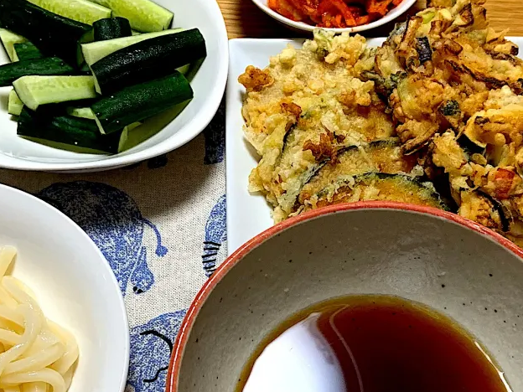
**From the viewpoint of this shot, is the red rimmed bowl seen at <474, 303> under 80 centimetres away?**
Yes

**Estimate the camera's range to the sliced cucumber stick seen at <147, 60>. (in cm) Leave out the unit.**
42.2

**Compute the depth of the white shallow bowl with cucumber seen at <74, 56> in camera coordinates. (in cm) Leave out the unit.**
44.2

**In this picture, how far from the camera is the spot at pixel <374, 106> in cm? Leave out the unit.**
43.5

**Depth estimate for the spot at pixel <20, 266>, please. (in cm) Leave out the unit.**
38.6

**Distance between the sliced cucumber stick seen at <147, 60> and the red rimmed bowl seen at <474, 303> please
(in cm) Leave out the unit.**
17.9

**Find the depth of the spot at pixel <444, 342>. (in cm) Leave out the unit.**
37.7

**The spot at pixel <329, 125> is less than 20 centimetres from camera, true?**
No

